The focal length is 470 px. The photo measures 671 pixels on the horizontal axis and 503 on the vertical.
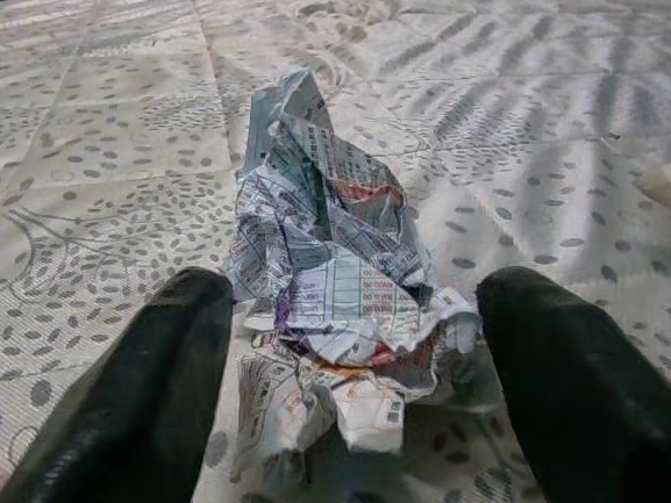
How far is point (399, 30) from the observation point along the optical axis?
0.440m

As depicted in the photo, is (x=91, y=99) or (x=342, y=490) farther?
(x=91, y=99)

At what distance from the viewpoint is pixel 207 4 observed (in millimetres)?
509

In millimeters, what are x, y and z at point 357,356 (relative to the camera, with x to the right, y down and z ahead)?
(5, 22, 99)

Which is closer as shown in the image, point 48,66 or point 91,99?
point 91,99

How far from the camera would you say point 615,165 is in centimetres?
23.4

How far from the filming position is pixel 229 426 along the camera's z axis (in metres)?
0.110

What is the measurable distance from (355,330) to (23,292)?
0.116 metres

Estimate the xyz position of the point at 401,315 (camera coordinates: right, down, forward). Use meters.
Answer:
(0.015, 0.014, 0.106)

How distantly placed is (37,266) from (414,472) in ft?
0.461

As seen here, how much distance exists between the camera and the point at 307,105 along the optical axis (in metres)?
0.140

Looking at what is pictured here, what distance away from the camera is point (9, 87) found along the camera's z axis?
299 millimetres

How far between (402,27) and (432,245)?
0.345 m

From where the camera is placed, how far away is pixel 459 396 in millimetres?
114

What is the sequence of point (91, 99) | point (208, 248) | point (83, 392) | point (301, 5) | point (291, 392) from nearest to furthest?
point (83, 392) → point (291, 392) → point (208, 248) → point (91, 99) → point (301, 5)

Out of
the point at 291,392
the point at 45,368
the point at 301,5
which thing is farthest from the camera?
the point at 301,5

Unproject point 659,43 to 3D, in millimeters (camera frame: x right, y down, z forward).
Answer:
(293, -188, 434)

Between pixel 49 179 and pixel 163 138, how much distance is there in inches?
2.29

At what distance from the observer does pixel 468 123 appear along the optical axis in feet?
0.887

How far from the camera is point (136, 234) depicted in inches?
6.99

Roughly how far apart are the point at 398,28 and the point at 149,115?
0.275m

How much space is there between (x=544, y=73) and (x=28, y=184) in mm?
340

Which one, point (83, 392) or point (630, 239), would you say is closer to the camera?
point (83, 392)
